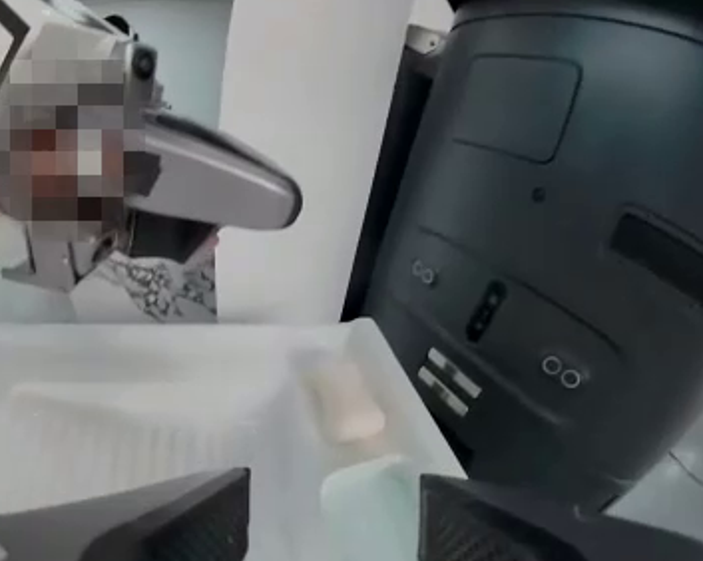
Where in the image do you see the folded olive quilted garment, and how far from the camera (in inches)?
I can't tell, because I don't see any folded olive quilted garment.
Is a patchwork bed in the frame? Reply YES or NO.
NO
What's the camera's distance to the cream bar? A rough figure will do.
It's roughly 9 inches from the lens.
